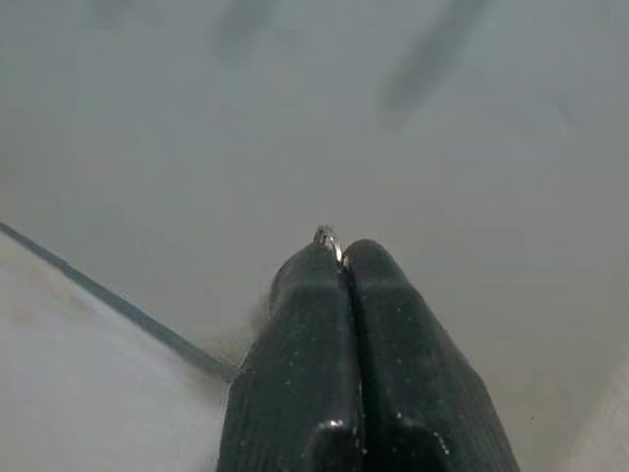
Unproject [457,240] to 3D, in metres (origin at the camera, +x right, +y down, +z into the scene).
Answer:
(0.034, 0.001, 0.121)

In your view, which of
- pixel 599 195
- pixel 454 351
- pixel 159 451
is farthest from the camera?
pixel 159 451

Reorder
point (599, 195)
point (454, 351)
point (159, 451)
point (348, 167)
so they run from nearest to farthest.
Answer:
1. point (454, 351)
2. point (599, 195)
3. point (348, 167)
4. point (159, 451)

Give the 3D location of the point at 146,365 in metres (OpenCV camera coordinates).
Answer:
(-0.065, 0.050, 0.189)

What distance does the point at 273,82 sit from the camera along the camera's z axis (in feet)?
0.452

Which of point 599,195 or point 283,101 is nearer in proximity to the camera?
point 599,195

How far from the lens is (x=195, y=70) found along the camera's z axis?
15.0cm

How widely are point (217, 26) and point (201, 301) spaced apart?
8.7 centimetres

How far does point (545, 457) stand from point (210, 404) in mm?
108

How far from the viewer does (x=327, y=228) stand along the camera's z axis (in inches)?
5.20

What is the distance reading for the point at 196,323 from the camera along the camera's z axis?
170 mm

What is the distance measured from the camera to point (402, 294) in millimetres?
73

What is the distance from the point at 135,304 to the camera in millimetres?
185

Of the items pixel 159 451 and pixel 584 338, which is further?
pixel 159 451

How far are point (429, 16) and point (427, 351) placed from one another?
0.085 metres

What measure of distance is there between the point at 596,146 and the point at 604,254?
0.075ft

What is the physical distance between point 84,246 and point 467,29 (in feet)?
0.521

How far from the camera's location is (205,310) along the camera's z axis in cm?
16.6

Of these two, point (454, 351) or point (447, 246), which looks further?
point (447, 246)

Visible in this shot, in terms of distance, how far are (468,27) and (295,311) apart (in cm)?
8.1

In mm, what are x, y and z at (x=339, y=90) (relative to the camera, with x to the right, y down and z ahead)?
(6, -38, 129)

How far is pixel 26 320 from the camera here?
0.226m

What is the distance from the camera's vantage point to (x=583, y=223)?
0.108 meters
